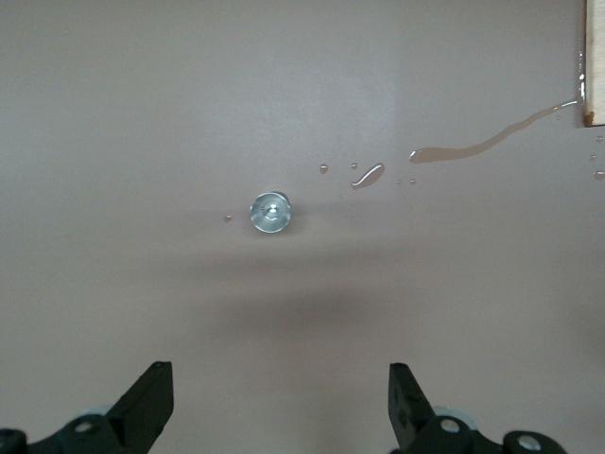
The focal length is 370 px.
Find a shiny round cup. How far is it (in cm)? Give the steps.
Position in the image: (271, 212)
Opposite edges: (250, 212), (291, 212)
Apparent size = 291 − 250 = 41 px
Real size ≈ 6.2 cm
Depth = focal length × real size / apparent size = 370 × 6.2 / 41 = 56.0 cm
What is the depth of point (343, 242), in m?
0.56
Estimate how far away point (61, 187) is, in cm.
53.4
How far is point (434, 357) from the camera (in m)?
0.59
